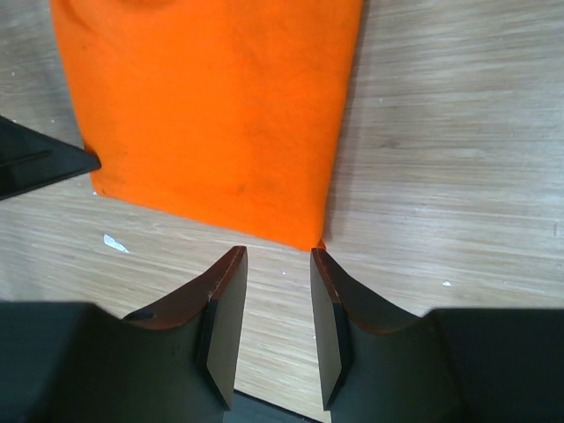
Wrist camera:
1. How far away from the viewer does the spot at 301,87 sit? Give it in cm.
19.2
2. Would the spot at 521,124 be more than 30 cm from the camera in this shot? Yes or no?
No.
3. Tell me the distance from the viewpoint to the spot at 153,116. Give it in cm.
24.6
